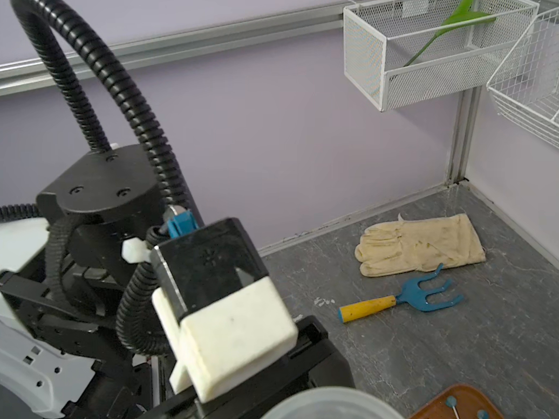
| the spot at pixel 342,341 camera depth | 58.3 centimetres |
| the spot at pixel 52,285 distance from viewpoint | 25.7 centimetres |
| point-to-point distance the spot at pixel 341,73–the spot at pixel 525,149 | 38.3 centimetres |
